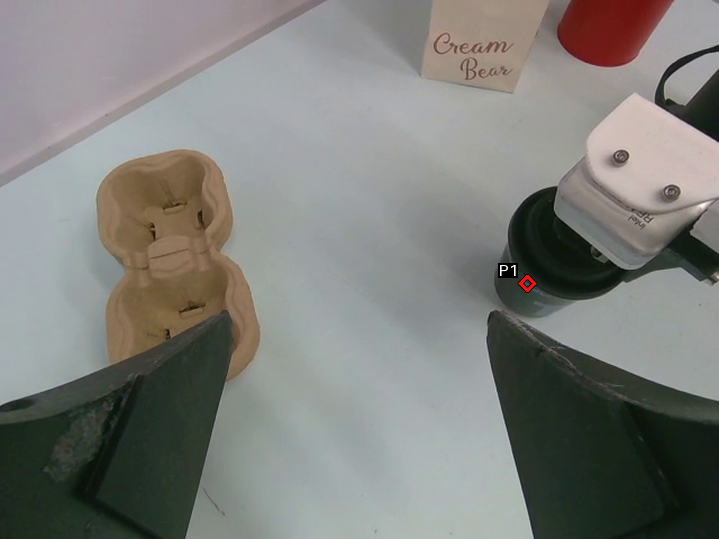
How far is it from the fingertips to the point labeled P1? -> 20.8 centimetres
